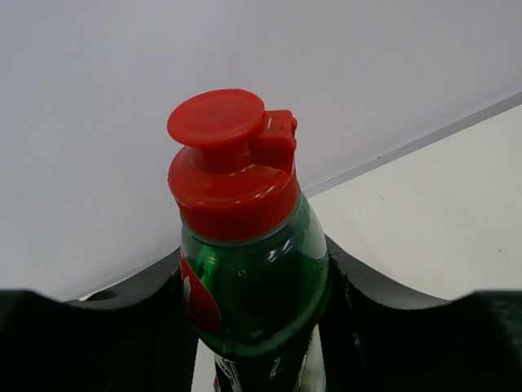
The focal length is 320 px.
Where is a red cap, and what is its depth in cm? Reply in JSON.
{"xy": [232, 181], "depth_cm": 7.7}
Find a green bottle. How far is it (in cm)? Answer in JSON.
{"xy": [256, 269], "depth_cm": 8.3}
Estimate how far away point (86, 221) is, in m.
0.338
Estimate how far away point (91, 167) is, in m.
0.293
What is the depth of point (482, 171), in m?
0.421
